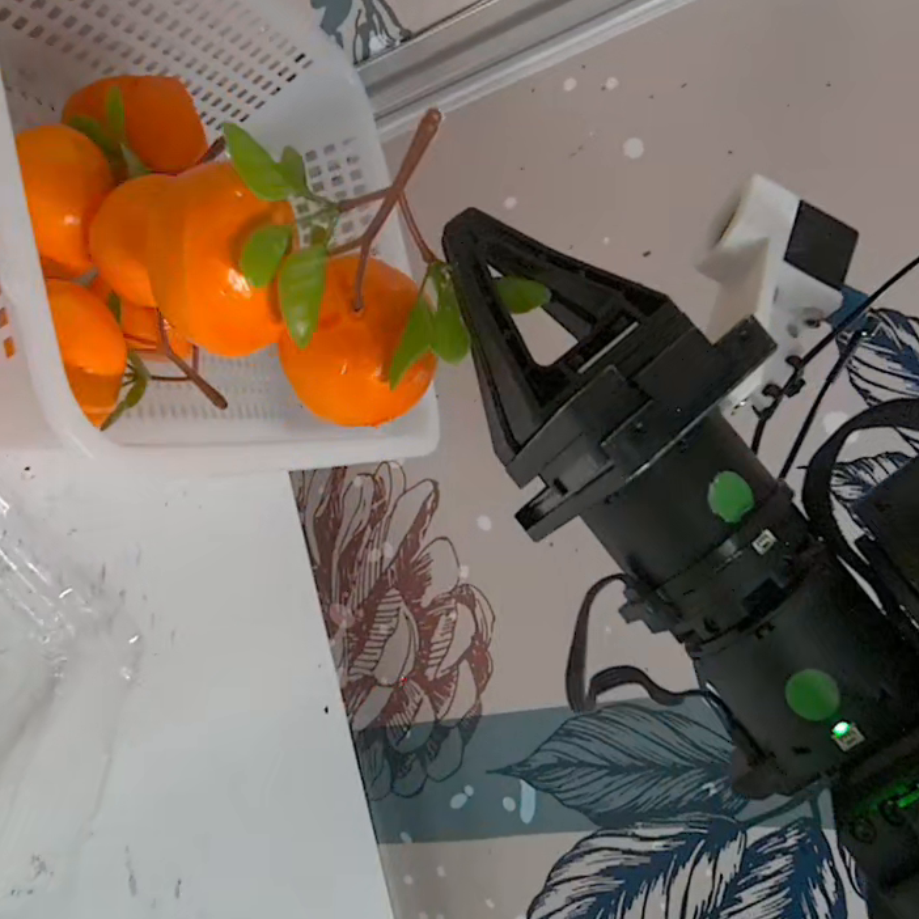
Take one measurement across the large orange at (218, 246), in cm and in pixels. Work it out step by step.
Actual size ≈ 7.1 cm
Edges: (209, 350), (227, 163)
Size in pixels = sqrt((227 - 209)^2 + (350 - 163)^2) = 188 px
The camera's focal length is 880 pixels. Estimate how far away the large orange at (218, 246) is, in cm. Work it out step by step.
Depth = focal length * actual size / size in pixels = 880 * 7.1 / 188 = 33.2 cm
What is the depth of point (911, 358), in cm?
50.6
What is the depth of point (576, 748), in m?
0.613
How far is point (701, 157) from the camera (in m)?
0.557
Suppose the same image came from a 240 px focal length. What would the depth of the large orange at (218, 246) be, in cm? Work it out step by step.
Depth = focal length * actual size / size in pixels = 240 * 7.1 / 188 = 9.1 cm
